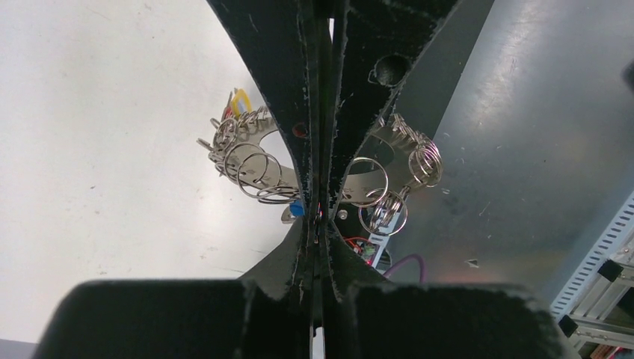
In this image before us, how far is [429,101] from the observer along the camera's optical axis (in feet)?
1.297

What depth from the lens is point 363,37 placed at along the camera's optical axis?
6.3 centimetres

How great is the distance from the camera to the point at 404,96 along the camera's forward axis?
1.277 feet

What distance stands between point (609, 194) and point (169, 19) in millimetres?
631

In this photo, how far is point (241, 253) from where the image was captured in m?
0.462

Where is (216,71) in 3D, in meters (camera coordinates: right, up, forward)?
(-0.118, 0.124, 0.363)

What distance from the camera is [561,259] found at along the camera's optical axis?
0.515 meters

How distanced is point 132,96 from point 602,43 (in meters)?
0.557

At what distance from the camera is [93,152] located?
1.273 ft

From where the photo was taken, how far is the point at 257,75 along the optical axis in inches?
2.95

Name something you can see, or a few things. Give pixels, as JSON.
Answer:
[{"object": "keyring", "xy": [253, 170]}]

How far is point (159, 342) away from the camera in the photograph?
0.030 meters

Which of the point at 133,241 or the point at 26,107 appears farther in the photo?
the point at 133,241

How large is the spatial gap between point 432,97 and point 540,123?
0.512 ft

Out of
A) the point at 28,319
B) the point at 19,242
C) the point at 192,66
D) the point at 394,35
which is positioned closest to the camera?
the point at 394,35

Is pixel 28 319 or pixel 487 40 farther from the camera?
pixel 28 319

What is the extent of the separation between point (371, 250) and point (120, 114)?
369mm

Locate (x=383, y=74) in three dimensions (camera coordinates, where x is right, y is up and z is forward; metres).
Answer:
(0.013, 0.023, 0.070)
